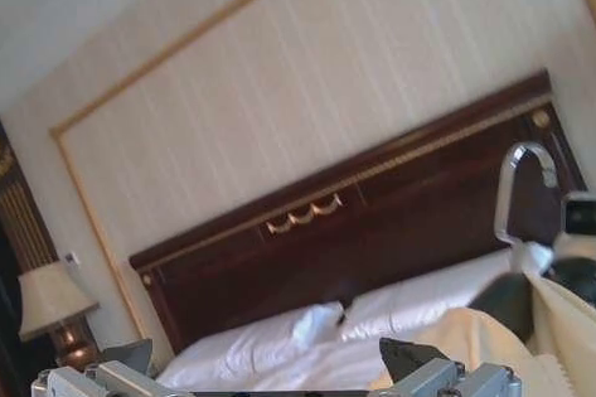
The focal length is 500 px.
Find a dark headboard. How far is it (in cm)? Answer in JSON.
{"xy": [340, 253], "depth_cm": 204.4}
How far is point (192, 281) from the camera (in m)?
2.42
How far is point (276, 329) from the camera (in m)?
2.00
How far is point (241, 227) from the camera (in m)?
2.23
